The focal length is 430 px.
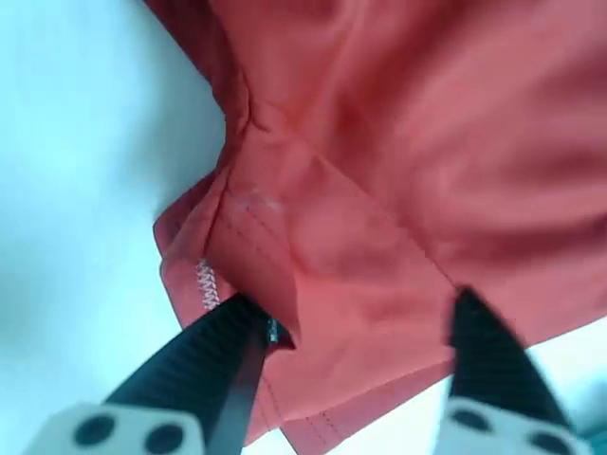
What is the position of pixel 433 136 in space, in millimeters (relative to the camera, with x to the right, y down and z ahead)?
(39, -29, 138)

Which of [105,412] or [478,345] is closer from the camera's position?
[105,412]

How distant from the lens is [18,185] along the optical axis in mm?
134

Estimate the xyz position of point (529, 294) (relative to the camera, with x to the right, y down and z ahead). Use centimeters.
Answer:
(7.7, 2.4, 15.3)

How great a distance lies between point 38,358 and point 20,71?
0.094 m

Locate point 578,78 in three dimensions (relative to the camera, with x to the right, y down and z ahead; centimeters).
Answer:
(8.7, -4.9, 14.1)

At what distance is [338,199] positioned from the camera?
141mm

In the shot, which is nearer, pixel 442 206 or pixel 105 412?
pixel 105 412

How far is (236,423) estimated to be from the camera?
93 mm

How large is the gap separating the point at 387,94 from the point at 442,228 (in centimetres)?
4.9

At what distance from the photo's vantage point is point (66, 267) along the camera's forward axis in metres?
0.142

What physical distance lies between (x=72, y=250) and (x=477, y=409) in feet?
0.420

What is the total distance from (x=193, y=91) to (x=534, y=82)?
0.361 ft

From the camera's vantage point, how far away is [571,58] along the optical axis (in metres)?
0.139

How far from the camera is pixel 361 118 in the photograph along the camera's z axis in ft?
0.446

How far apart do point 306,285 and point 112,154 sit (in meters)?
0.075

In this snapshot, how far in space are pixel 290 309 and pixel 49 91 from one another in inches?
3.85

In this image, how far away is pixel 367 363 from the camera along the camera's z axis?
0.152m

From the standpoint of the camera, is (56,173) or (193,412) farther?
(56,173)

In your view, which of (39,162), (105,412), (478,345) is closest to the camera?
(105,412)

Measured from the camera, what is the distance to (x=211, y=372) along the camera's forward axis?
0.092 m

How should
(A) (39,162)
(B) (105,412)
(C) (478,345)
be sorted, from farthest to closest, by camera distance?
(A) (39,162) → (C) (478,345) → (B) (105,412)

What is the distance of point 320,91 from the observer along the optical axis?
132 millimetres
